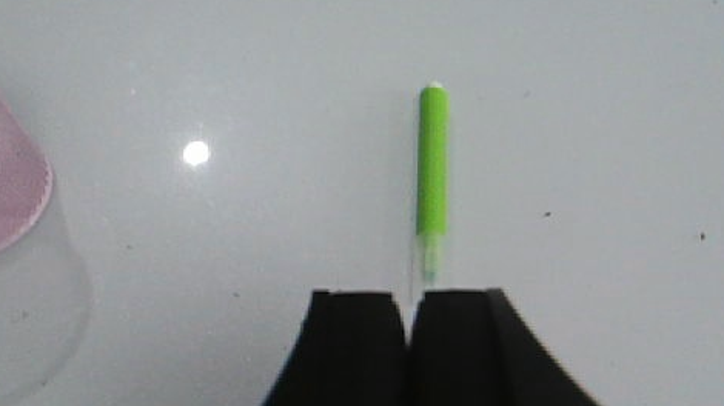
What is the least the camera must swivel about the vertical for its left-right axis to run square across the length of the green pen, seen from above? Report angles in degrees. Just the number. 5
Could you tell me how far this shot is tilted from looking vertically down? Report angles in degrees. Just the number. 27
